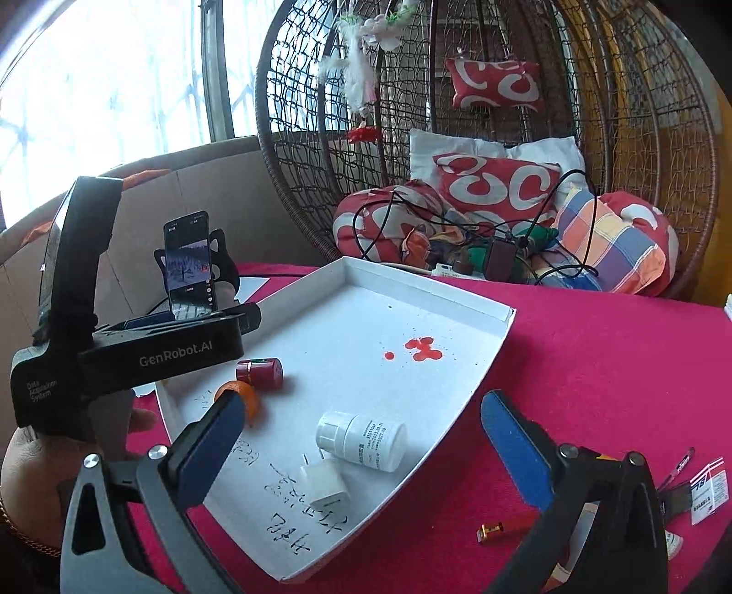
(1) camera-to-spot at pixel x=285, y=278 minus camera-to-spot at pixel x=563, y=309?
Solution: The additional distance from the camera to the spot at pixel x=285, y=278, beyond the spot at pixel x=563, y=309, is 156 millimeters.
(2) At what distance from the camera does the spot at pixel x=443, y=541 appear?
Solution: Along the camera's viewing axis, the spot at pixel x=443, y=541 is 131 millimeters out.
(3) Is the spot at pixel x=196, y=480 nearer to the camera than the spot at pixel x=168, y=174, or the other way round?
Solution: Between the spot at pixel x=168, y=174 and the spot at pixel x=196, y=480, the one closer to the camera is the spot at pixel x=196, y=480.
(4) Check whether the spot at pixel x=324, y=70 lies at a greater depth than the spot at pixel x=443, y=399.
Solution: yep
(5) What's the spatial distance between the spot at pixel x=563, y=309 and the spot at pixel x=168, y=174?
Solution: Going straight from the spot at pixel x=563, y=309 to the spot at pixel x=168, y=174 covers 706 millimeters.
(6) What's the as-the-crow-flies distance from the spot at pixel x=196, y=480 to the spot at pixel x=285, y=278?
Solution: Measured in 3D, the distance from the spot at pixel x=196, y=480 to the spot at pixel x=285, y=278 is 417 millimeters.
